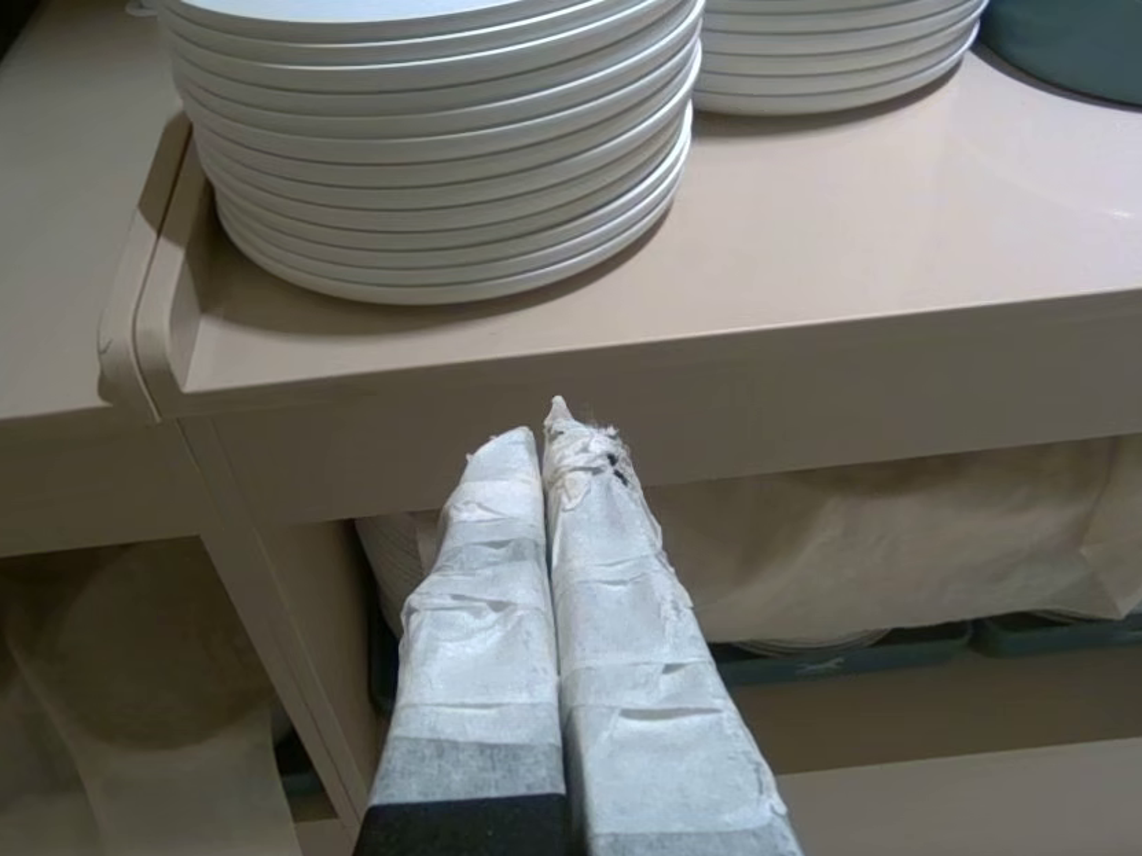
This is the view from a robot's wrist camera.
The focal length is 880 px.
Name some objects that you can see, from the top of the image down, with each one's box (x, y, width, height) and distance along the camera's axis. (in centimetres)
- white plate: [180, 0, 522, 139]; 33.3 cm
- white plate: [165, 0, 523, 93]; 31.5 cm
- white plate: [173, 3, 518, 114]; 31.2 cm
- white plate: [702, 8, 281, 68]; 44.5 cm
- white plate: [184, 45, 514, 120]; 36.2 cm
- white plate: [693, 52, 270, 63]; 46.9 cm
- white plate: [197, 63, 498, 125]; 33.2 cm
- white plate: [234, 106, 456, 147]; 37.0 cm
- white plate: [198, 120, 475, 90]; 35.5 cm
- white plate: [217, 131, 473, 153]; 36.6 cm
- dark green tray: [710, 621, 262, 66]; 74.9 cm

